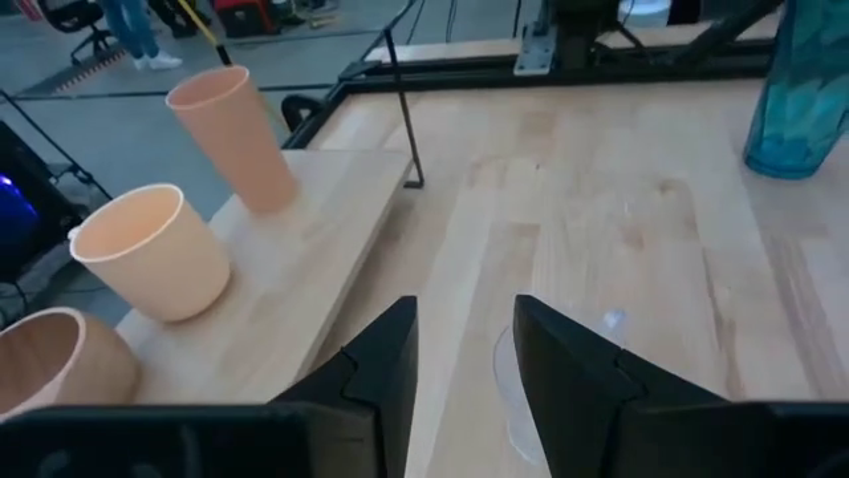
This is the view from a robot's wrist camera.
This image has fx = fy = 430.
If the image were mirrored left-to-right, which side would the blue cup at (800, 124) be on relative to the pale orange cup at (146, 244), right or left? Answer: Left
In a 1x2 grid whose cells are indexed by increasing x, which cell contains the pale orange cup at (146, 244), column 0 or column 1? Answer: Column 0
